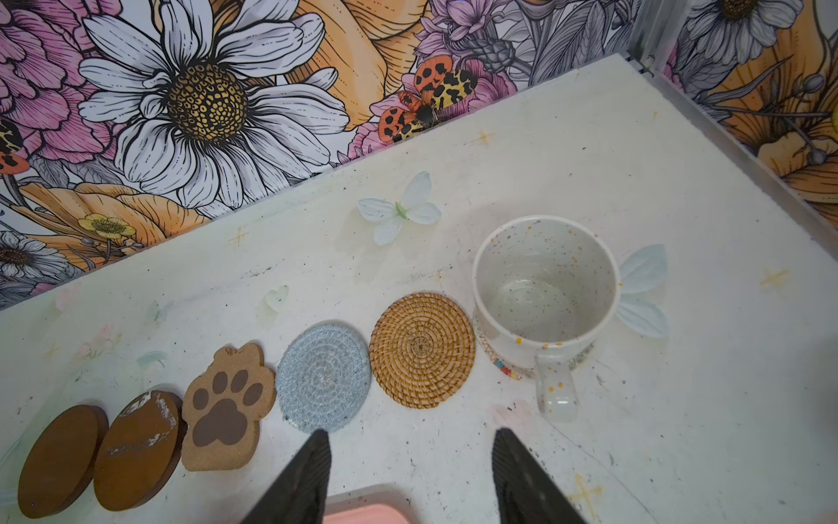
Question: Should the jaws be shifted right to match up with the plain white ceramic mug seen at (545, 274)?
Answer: Yes

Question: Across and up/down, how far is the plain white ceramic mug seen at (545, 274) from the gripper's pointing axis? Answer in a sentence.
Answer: In the gripper frame, pointing the fingers straight at the plain white ceramic mug seen at (545, 274) calls for a shift of 12.0 centimeters to the right and 3.1 centimeters down.

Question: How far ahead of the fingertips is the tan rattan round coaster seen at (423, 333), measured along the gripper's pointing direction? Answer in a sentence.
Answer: Only counting the approach direction, the tan rattan round coaster seen at (423, 333) is forward of the fingertip plane by 17.8 centimeters.

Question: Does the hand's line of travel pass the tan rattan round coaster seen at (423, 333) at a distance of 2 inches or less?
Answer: No

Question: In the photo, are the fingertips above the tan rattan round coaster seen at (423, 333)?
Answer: No.

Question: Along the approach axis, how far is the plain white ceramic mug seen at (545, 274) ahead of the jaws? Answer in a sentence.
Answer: Counting only the direction the gripper points, the plain white ceramic mug seen at (545, 274) is ahead of the jaw tips by 17.6 centimeters.

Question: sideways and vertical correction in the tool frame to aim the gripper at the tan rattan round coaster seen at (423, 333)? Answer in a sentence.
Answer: Aligning the claw with the tan rattan round coaster seen at (423, 333) in the gripper's own frame takes 1.0 centimeters to the right and 9.5 centimeters down.

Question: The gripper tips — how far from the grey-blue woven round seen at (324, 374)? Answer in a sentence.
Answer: The Euclidean distance from the gripper fingertips to the grey-blue woven round seen at (324, 374) is 23.1 centimeters.

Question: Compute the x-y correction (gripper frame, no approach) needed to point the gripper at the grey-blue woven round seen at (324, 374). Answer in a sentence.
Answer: The sideways and vertical offset from the gripper's axis to the grey-blue woven round seen at (324, 374) is 9.1 centimeters to the left and 13.4 centimeters down.

